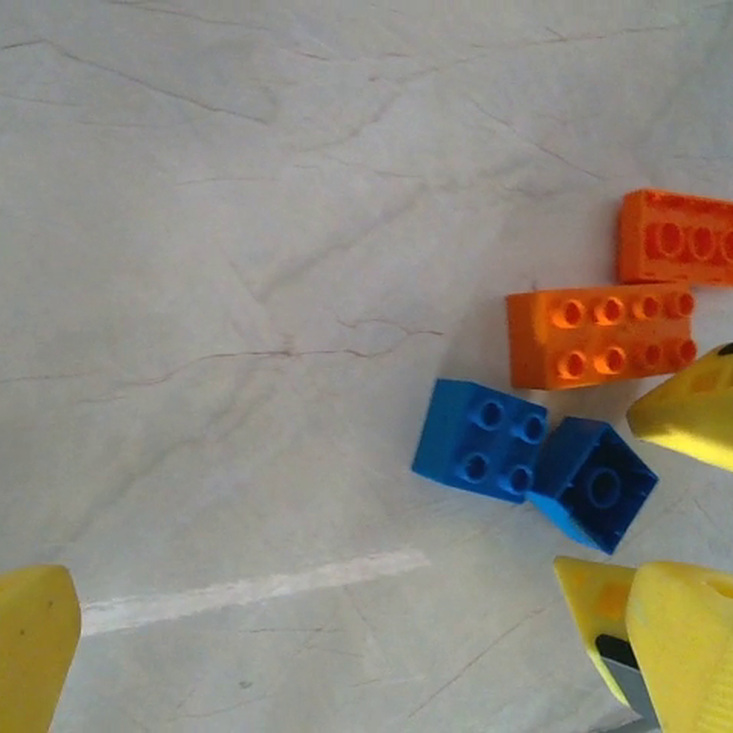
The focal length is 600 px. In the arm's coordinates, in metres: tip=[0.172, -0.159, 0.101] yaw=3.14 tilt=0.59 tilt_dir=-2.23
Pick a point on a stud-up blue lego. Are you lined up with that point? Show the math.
Stud-up blue lego: at (481, 440)
Where the gripper would land: (235, 492)
Gap right in the picture: about 0.069 m
Gap up in the picture: about 0.013 m
Picture right, in the arm's axes = (cos(yaw), sin(yaw)) = (cos(3.14), sin(3.14)) = (-1.000, 0.002)
Picture up, in the arm's axes = (-sin(yaw), cos(yaw)) = (-0.002, -1.000)
Move = gap right * picture right + gap up * picture up = 0.069 * (-1.000, 0.002) + 0.013 * (-0.002, -1.000) = (-0.069, -0.013) m
Target = tip + move = (0.172, -0.159) + (-0.069, -0.013) = (0.103, -0.172) m
Length of the move = sqrt((-0.069)^2 + (-0.013)^2) = 0.070 m
Lined up (within 0.02 m)? 0.070 >= 0.02, so no
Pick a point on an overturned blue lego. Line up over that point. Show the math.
Overturned blue lego: at (596, 483)
Where the gripper would land: (235, 492)
Gap right in the picture: about 0.116 m
Gap up in the picture: about -0.004 m
Picture right, in the arm's axes = (cos(yaw), sin(yaw)) = (cos(3.14), sin(3.14)) = (-1.000, 0.002)
Picture up, in the arm's axes = (-sin(yaw), cos(yaw)) = (-0.002, -1.000)
Move = gap right * picture right + gap up * picture up = 0.116 * (-1.000, 0.002) + (-0.004) * (-0.002, -1.000) = (-0.116, 0.004) m
Target = tip + move = (0.172, -0.159) + (-0.116, 0.004) = (0.056, -0.155) m
Length of the move = sqrt((-0.116)^2 + 0.004^2) = 0.116 m
Lined up before the move (within 0.02 m)? 0.116 >= 0.02, so no
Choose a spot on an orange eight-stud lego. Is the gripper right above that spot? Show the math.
Orange eight-stud lego: at (603, 335)
Where the gripper would land: (235, 492)
Gap right in the picture: about 0.115 m
Gap up in the picture: about 0.045 m
Picture right, in the arm's axes = (cos(yaw), sin(yaw)) = (cos(3.14), sin(3.14)) = (-1.000, 0.002)
Picture up, in the arm's axes = (-sin(yaw), cos(yaw)) = (-0.002, -1.000)
Move = gap right * picture right + gap up * picture up = 0.115 * (-1.000, 0.002) + 0.045 * (-0.002, -1.000) = (-0.115, -0.045) m
Target = tip + move = (0.172, -0.159) + (-0.115, -0.045) = (0.057, -0.204) m
Length of the move = sqrt((-0.115)^2 + (-0.045)^2) = 0.123 m
Lined up (within 0.02 m)? 0.123 >= 0.02, so no
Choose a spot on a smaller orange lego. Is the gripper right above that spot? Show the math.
Smaller orange lego: at (692, 235)
Where the gripper would land: (235, 492)
Gap right in the picture: about 0.163 m
Gap up in the picture: about 0.082 m
Picture right, in the arm's axes = (cos(yaw), sin(yaw)) = (cos(3.14), sin(3.14)) = (-1.000, 0.002)
Picture up, in the arm's axes = (-sin(yaw), cos(yaw)) = (-0.002, -1.000)
Move = gap right * picture right + gap up * picture up = 0.163 * (-1.000, 0.002) + 0.082 * (-0.002, -1.000) = (-0.163, -0.082) m
Target = tip + move = (0.172, -0.159) + (-0.163, -0.082) = (0.009, -0.241) m
Length of the move = sqrt((-0.163)^2 + (-0.082)^2) = 0.182 m
Lined up (within 0.02 m)? 0.182 >= 0.02, so no
